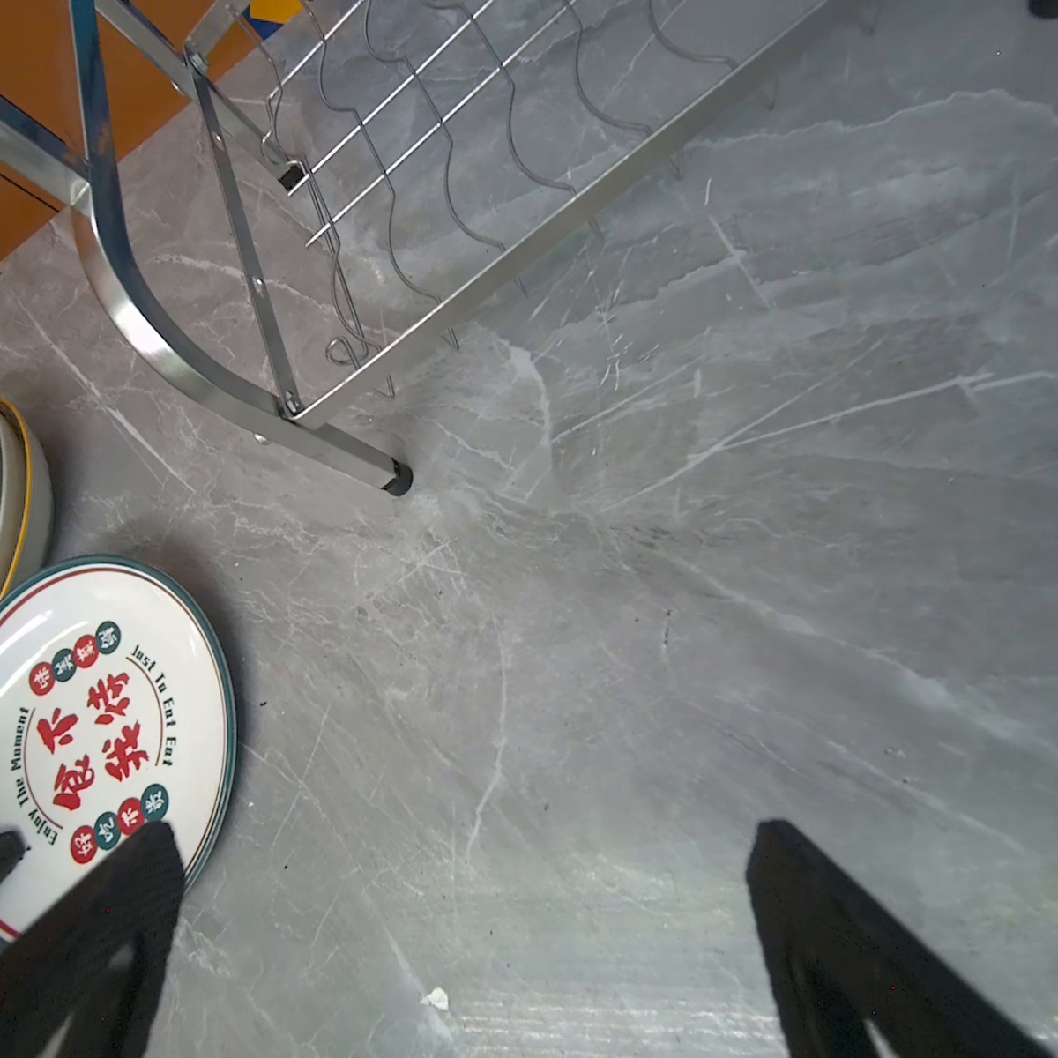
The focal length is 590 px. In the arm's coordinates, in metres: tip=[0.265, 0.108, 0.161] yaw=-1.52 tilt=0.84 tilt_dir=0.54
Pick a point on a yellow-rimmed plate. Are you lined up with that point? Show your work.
Yellow-rimmed plate: at (34, 495)
Spot straight below the gripper: (666, 758)
Error right in the picture ≈ -0.407 m
Error up in the picture ≈ 0.141 m
Picture right, in the arm's axes = (cos(yaw), sin(yaw)) = (cos(-1.52), sin(-1.52)) = (0.051, -0.999)
Picture up, in the arm's axes = (-sin(yaw), cos(yaw)) = (0.999, 0.051)
Move = error right * picture right + error up * picture up = -0.407 * (0.051, -0.999) + 0.141 * (0.999, 0.051) = (0.120, 0.414) m
Goal = tip + move = (0.265, 0.108) + (0.120, 0.414) = (0.385, 0.522) m
Distance to move = sqrt(0.120^2 + 0.414^2) = 0.431 m
Lined up (within 0.02 m)? 0.431 >= 0.02, so no
